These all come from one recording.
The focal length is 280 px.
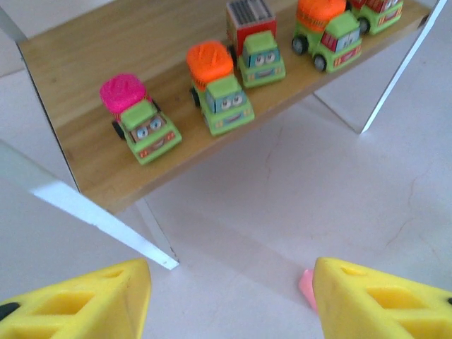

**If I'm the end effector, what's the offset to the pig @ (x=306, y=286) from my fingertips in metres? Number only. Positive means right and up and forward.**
[0.073, -0.141, 0.119]

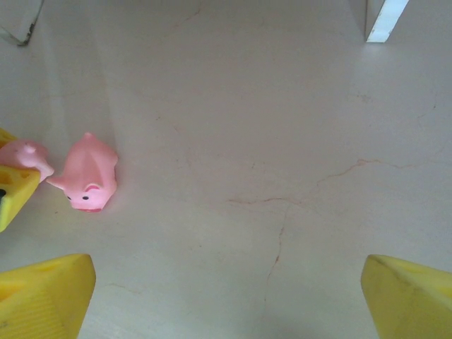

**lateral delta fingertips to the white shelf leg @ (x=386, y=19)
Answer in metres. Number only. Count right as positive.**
0.092

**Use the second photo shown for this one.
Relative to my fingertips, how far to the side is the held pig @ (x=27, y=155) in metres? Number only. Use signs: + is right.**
-0.127

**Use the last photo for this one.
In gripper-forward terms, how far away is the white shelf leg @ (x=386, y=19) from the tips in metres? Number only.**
0.115

